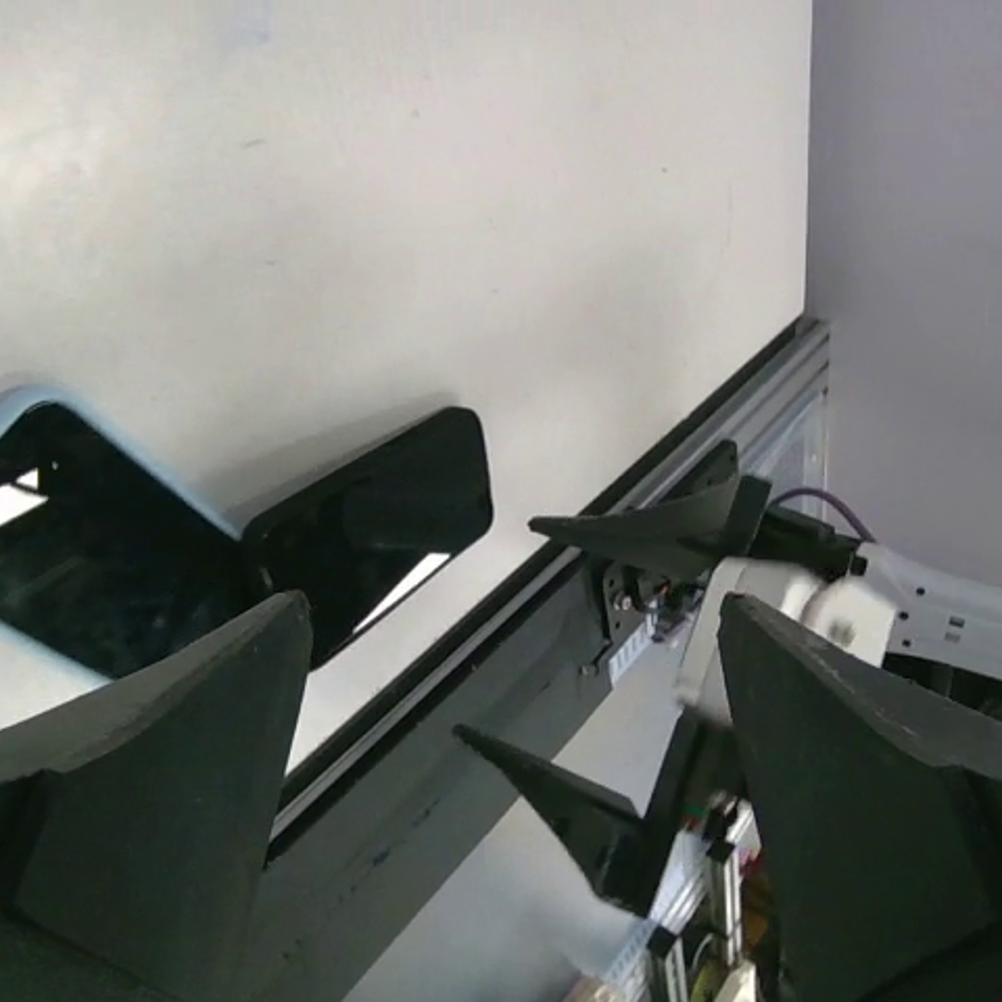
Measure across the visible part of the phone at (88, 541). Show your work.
True span ≈ 6.9 cm
Opposite edges: (17, 631), (149, 467)
Apparent span = √((149 − 17)² + (631 − 467)²) = 211 px
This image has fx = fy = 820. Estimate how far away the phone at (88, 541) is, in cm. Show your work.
Depth = focal length × true span ÷ apparent span = 820 × 6.9 ÷ 211 = 26.8 cm
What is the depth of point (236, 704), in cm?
11.2
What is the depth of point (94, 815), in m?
0.07
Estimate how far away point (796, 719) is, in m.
0.11
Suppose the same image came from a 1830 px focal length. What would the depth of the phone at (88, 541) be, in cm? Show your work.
Depth = focal length × true span ÷ apparent span = 1830 × 6.9 ÷ 211 = 59.8 cm
